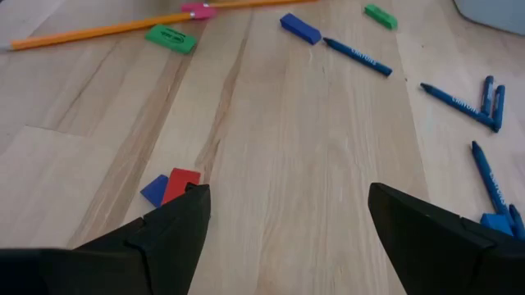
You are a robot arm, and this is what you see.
Q1. If the robot must leave behind whichever item appears nearer the bottom of the photo, which of the red eraser at pixel <182, 183> or the green eraser at pixel <171, 37> does it take?
A1. the green eraser

Q2. Would panning the wrist camera slightly right bring the red eraser at pixel <182, 183> nearer the image centre?
A2. no

Q3. If a hand at the photo's centre retreats from the green eraser at pixel <171, 37>, does it go right or left?
A3. right

